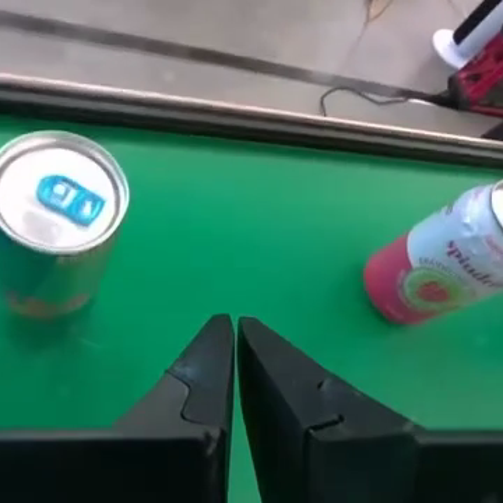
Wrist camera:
> What's the distance from the claw tips to the blue-tabbed can at pixel 55,221?
(1) 0.083 m (2) 0.058 m
1
